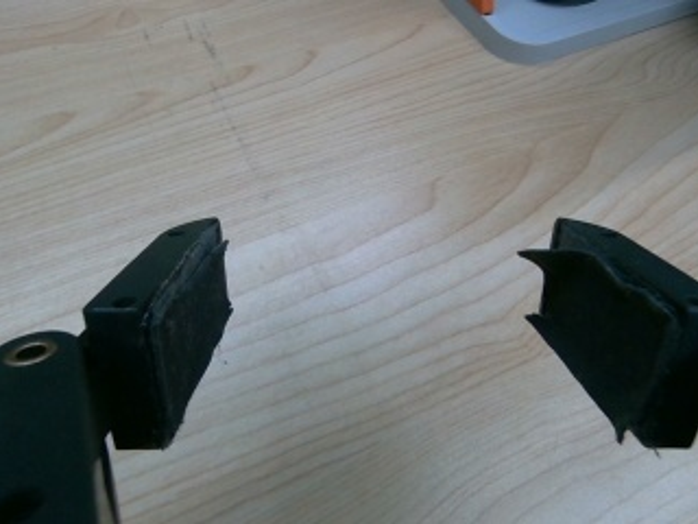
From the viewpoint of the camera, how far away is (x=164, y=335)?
0.076m

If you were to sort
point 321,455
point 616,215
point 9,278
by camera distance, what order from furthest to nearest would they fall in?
point 616,215 → point 9,278 → point 321,455

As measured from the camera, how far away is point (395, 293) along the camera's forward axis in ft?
0.583

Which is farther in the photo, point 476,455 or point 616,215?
point 616,215

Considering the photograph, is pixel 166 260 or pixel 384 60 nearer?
pixel 166 260

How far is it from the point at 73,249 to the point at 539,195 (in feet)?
0.624

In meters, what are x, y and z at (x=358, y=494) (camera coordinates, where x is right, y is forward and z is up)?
(0.003, 0.143, -0.071)

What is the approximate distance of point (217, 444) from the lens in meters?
0.148

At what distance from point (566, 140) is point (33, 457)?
0.233 meters

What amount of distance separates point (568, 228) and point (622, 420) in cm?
3.9

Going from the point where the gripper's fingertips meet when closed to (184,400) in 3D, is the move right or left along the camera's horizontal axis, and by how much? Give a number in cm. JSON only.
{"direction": "left", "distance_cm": 3.5}

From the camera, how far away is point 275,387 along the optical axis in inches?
6.20

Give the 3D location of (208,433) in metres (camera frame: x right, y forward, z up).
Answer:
(-0.044, 0.149, -0.054)

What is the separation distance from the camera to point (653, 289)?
77mm

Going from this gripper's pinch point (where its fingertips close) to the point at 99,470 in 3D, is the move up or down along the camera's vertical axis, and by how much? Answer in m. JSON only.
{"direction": "down", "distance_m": 0.028}

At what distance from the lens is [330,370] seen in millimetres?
162

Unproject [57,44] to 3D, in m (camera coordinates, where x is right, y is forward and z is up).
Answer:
(-0.142, 0.231, 0.106)

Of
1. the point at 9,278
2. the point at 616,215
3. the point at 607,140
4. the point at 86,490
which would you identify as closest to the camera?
the point at 86,490

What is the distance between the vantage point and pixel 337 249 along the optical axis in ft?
0.607

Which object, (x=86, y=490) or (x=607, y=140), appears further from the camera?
(x=607, y=140)

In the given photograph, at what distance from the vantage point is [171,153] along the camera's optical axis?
20.3 centimetres

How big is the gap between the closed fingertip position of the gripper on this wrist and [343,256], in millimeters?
77

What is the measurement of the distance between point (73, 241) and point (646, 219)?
0.235m

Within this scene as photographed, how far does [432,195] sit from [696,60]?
0.190 m

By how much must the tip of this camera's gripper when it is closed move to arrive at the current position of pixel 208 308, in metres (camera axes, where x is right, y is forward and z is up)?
(-0.035, -0.011, -0.014)

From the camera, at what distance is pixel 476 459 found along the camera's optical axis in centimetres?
15.0

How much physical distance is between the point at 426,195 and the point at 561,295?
10.9 centimetres
